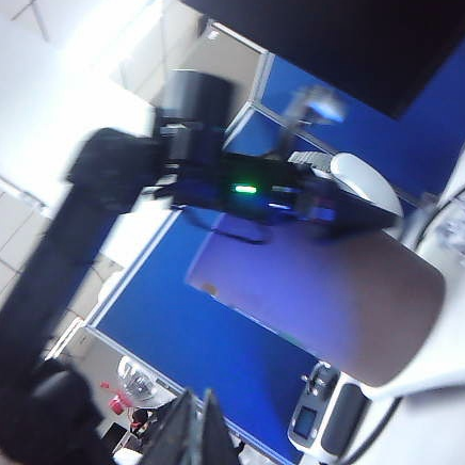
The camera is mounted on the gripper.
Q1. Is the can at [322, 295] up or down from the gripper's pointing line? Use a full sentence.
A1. In gripper coordinates, the vertical direction toward the can at [322, 295] is down.

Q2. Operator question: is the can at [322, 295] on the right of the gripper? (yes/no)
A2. yes

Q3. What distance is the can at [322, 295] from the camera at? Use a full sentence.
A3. From the lens, the can at [322, 295] is about 0.520 m away.

